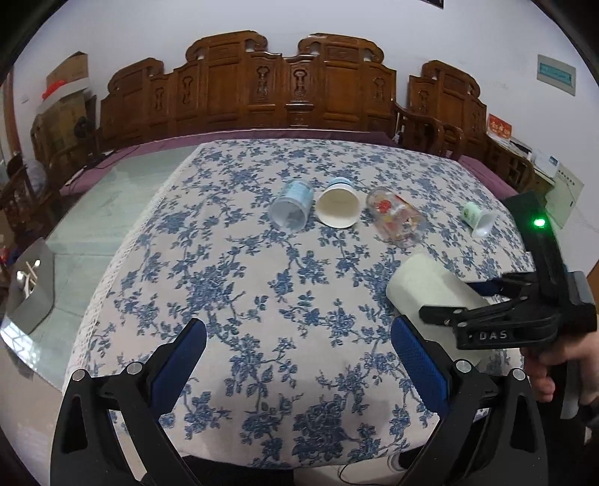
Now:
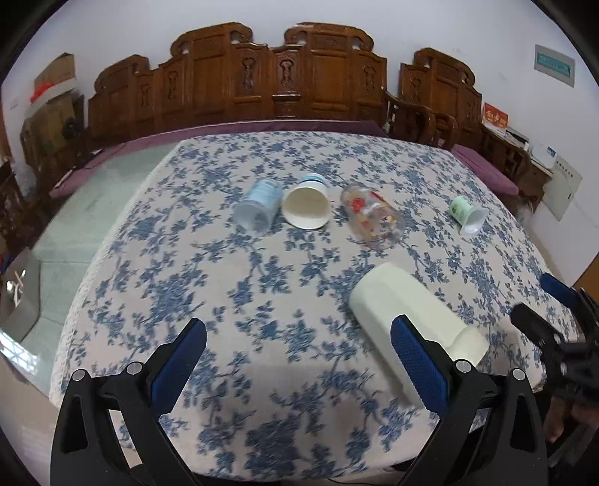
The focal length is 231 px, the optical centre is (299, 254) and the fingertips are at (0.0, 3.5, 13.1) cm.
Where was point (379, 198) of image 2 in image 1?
[403, 201]
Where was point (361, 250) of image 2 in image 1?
[388, 247]
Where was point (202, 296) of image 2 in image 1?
[242, 286]
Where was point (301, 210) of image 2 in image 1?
[333, 210]
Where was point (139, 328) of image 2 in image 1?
[175, 317]
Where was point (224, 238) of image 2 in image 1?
[259, 233]
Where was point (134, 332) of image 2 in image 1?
[169, 322]
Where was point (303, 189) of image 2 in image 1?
[337, 190]
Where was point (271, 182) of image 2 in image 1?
[303, 183]
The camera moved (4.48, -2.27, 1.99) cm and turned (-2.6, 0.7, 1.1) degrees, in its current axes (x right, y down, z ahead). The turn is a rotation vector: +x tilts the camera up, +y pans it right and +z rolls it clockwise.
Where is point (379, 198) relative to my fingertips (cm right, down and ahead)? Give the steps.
In image 1: (403, 201)
Lens distortion: too large to triangulate
Depth by eye ≈ 31.3 cm
Right of the camera ≈ 11.6 cm
Down from the camera ≈ -8.0 cm
From the fingertips = (right, down, depth) - fingertips = (11.6, -8.0, 31.3) - (0.0, 3.5, 13.1) = (11.6, -11.5, 18.2) cm
Between the fingers? no
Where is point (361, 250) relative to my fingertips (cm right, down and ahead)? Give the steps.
In image 1: (388, 247)
Lens distortion: too large to triangulate
Depth by eye ≈ 32.3 cm
Right of the camera ≈ 9.0 cm
Down from the camera ≈ -0.5 cm
From the fingertips = (right, down, depth) - fingertips = (9.0, -0.5, 32.3) - (0.0, 3.5, 13.1) = (9.0, -4.0, 19.2) cm
Between the fingers? no
